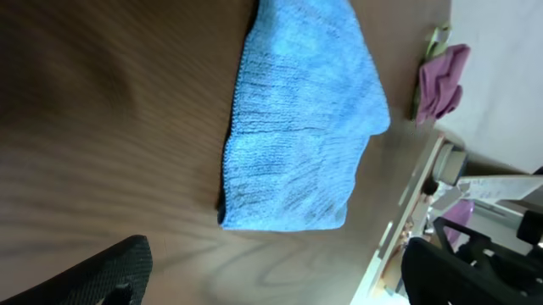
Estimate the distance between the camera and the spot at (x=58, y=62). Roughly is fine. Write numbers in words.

Eleven centimetres

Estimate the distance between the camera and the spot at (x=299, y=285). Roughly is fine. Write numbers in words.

Forty-five centimetres

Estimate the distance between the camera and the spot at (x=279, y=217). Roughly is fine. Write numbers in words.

Twenty-seven centimetres

